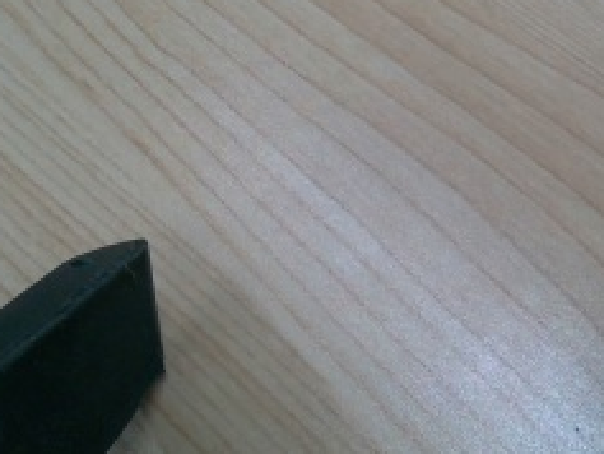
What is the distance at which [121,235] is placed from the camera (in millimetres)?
113

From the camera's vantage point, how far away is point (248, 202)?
0.113 meters

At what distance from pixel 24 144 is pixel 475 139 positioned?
9.5cm

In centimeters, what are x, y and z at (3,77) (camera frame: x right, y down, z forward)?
(-6.7, -3.4, 13.5)

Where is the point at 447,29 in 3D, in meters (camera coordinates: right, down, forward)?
(0.034, -0.047, 0.127)

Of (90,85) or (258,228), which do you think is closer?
(258,228)

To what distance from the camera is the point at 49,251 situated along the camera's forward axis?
0.372 feet

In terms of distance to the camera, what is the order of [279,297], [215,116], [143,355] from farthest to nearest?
[215,116], [279,297], [143,355]

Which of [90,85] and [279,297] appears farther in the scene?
[90,85]

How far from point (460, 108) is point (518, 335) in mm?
50

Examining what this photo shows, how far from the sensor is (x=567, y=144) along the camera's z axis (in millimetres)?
109

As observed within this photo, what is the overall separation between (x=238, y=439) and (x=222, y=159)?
0.181 feet

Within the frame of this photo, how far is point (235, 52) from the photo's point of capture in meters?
0.131

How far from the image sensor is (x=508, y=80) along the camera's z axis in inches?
4.66

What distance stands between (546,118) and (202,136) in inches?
2.89

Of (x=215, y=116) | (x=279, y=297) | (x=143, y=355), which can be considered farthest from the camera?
(x=215, y=116)

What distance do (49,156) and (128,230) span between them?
0.027 m

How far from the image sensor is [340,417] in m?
0.092

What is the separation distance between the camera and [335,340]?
0.321 ft

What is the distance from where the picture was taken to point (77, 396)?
6.8 cm

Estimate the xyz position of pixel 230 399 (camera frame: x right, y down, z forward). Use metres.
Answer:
(-0.012, 0.029, 0.096)

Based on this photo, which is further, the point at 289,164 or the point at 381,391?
the point at 289,164

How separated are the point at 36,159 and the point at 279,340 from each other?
2.59 inches
